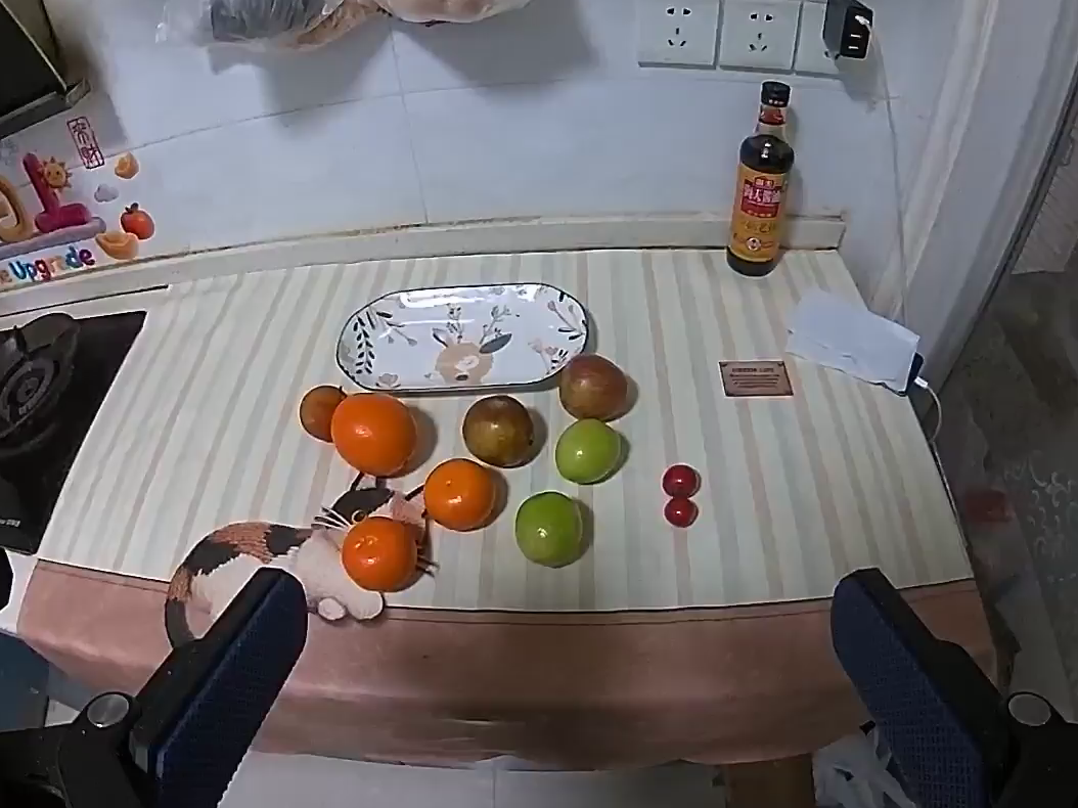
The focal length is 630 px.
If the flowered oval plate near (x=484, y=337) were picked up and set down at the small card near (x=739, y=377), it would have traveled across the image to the right.
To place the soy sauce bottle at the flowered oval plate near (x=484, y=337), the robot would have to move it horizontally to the left in the image.
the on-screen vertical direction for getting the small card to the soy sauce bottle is up
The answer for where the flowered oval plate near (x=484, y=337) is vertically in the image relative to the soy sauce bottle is down.
